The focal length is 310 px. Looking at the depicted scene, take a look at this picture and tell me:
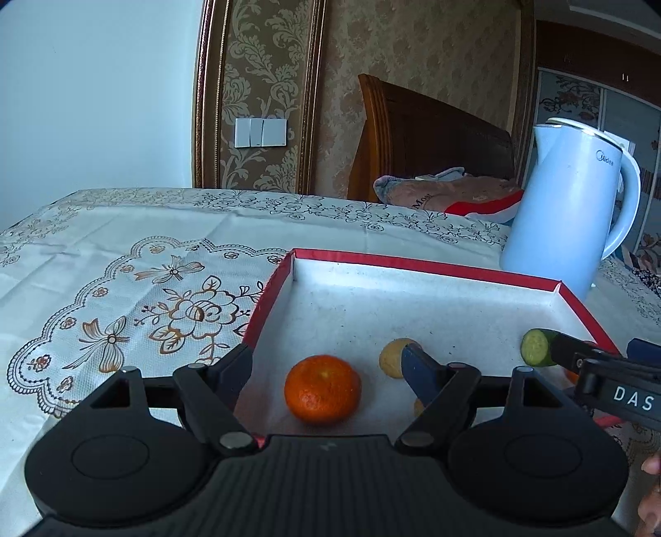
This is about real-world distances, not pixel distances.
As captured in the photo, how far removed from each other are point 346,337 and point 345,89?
107.9cm

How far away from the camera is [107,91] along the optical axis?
57.3cm

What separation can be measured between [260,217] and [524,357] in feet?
1.263

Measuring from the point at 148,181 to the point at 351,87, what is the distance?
0.799 metres

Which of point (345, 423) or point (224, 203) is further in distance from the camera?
point (224, 203)

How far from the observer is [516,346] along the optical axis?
0.236 metres

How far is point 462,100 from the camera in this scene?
59.74 inches

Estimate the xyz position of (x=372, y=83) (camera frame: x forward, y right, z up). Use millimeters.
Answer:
(1016, 174, 736)

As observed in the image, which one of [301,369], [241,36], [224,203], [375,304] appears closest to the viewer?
[301,369]

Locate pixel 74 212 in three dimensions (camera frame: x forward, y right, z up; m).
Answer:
(0.427, -0.472, 0.116)

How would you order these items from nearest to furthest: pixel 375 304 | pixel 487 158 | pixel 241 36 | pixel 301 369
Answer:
1. pixel 301 369
2. pixel 375 304
3. pixel 241 36
4. pixel 487 158

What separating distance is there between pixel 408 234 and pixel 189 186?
651 mm

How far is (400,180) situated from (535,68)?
295.4 centimetres

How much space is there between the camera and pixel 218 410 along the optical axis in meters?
0.071

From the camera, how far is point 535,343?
0.209 metres

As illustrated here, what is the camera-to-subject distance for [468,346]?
236mm

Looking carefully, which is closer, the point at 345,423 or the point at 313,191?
the point at 345,423

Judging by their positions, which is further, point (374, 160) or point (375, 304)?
point (374, 160)

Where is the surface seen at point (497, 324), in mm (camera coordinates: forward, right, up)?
(263, 164, -47)

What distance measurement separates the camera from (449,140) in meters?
1.381

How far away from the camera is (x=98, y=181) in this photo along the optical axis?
0.689 m

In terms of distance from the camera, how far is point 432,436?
0.200ft

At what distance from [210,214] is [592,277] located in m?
0.568
